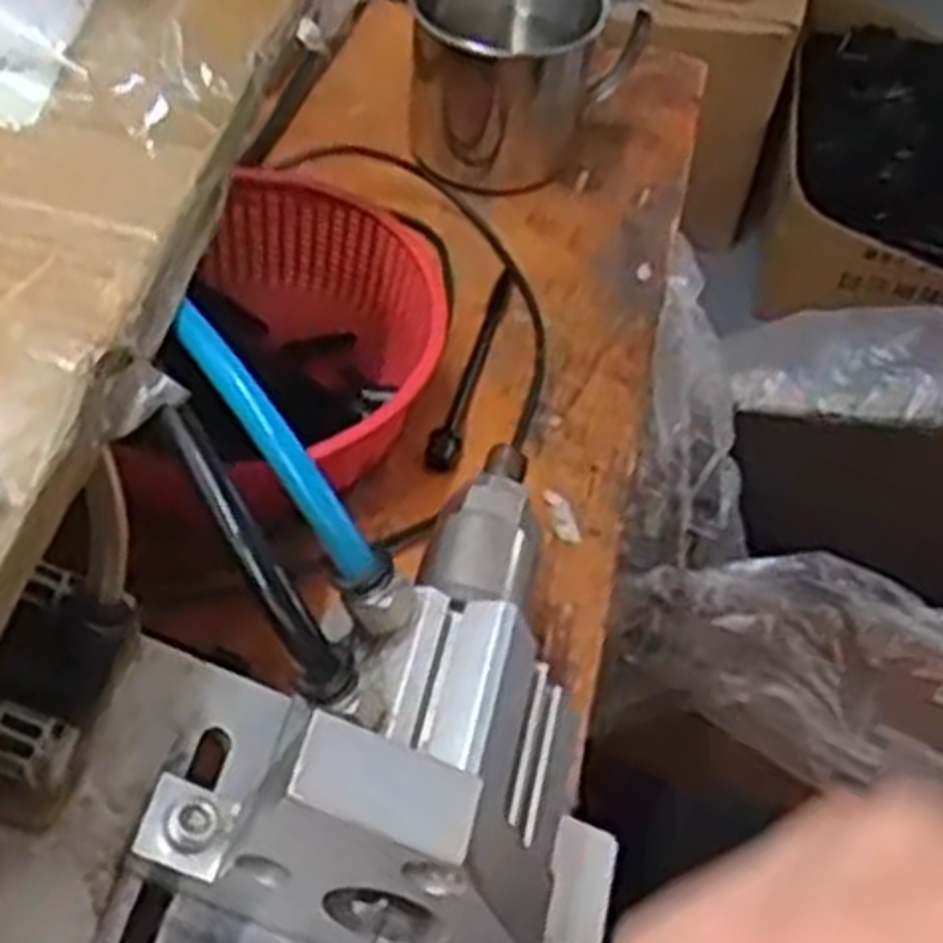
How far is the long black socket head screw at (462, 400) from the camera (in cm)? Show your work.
Opposite edges: (504, 269), (436, 473)
True size: about 7.5 cm
Apparent size = sqrt((504 - 436)^2 + (473 - 269)^2) = 215 px
Focal length: about 1320 px
Distance = focal length * true size / apparent size = 1320 * 7.5 / 215 = 46.0 cm
